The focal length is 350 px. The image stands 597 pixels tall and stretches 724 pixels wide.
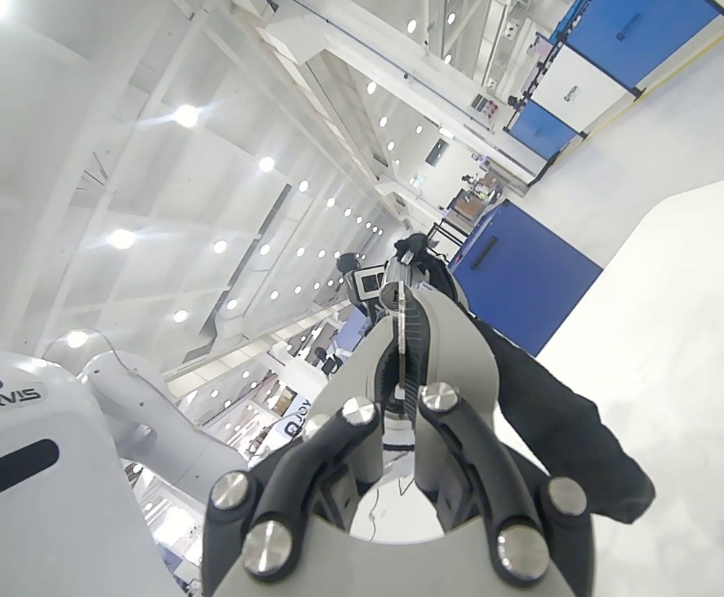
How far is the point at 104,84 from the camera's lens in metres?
2.596

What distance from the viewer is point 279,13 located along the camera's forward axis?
3288 mm

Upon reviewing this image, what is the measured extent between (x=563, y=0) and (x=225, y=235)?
531.9cm

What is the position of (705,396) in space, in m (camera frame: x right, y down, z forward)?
(0.348, 0.098, 0.306)

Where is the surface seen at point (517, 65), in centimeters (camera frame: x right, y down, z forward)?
(243.9, -361.1, 524.9)

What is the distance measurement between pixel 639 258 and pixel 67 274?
162.99 inches

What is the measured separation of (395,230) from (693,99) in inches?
176.72

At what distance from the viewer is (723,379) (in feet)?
0.982

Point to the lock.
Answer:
(411, 254)

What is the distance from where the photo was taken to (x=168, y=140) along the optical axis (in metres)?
3.388

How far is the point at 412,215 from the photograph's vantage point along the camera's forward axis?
632.4 cm

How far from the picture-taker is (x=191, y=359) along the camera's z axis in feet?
18.104

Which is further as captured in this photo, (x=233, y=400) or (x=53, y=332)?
(x=233, y=400)

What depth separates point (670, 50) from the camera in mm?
3014

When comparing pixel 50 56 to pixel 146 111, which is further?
pixel 146 111

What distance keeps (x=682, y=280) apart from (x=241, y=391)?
6.280 metres

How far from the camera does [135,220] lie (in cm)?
354.1

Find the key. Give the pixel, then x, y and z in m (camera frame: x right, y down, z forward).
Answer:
[400, 337], at (0.014, 0.013, 0.112)

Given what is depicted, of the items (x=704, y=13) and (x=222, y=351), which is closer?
(x=704, y=13)
